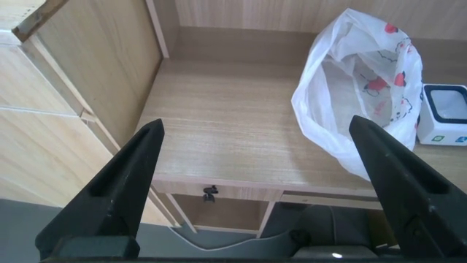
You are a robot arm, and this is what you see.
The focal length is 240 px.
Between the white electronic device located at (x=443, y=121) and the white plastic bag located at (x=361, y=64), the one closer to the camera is the white electronic device.
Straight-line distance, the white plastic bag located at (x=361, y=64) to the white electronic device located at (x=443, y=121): 8 inches.
